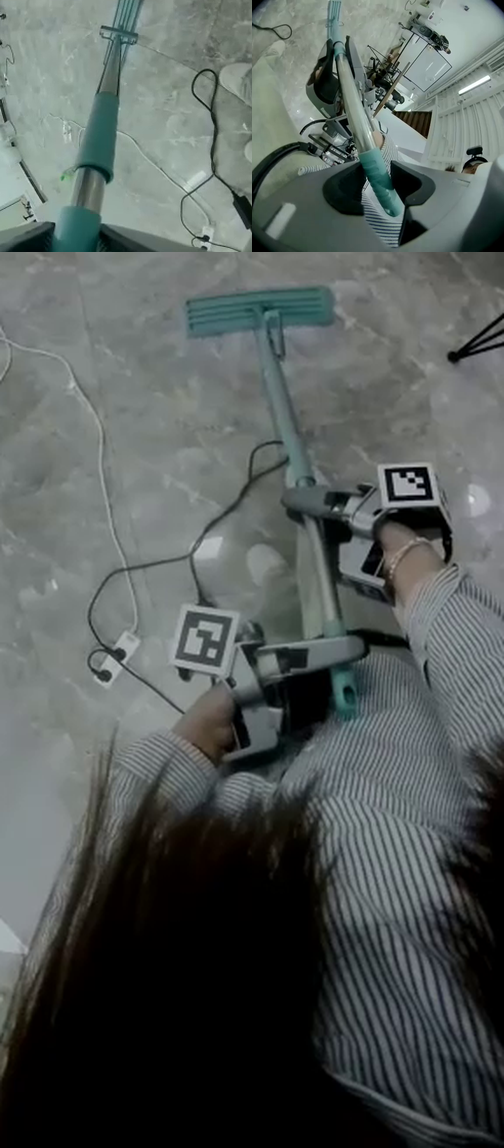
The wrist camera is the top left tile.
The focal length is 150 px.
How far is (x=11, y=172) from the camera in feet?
12.206

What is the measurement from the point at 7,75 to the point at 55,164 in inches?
67.57

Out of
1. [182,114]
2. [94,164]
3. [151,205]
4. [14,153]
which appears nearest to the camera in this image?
[94,164]

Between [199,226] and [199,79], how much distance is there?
686 millimetres

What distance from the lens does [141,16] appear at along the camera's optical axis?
1.933ft

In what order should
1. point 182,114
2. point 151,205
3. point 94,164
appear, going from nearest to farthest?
point 94,164 → point 182,114 → point 151,205

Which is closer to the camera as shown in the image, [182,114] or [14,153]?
[182,114]

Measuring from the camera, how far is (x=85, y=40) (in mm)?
809

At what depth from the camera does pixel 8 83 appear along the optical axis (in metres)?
2.119

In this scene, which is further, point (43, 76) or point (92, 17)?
point (43, 76)

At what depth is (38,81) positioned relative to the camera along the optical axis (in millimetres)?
1353

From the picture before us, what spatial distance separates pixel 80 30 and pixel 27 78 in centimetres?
112.7

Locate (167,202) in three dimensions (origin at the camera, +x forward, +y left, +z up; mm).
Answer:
(814, -245, -405)

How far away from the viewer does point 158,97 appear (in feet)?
2.236

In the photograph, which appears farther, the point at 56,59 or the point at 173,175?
the point at 56,59

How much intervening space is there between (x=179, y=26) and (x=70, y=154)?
1.310 m

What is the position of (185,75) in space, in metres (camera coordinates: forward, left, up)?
(0.584, -0.220, 0.185)

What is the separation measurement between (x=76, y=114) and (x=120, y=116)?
431 millimetres

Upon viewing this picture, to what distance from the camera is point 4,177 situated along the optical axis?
3.505 meters

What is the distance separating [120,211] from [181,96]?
0.976m

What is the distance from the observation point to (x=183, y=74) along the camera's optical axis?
0.585 meters

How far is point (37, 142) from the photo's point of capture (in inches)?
81.86

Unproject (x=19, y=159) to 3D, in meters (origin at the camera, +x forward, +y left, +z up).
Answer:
(3.715, 3.053, -0.941)
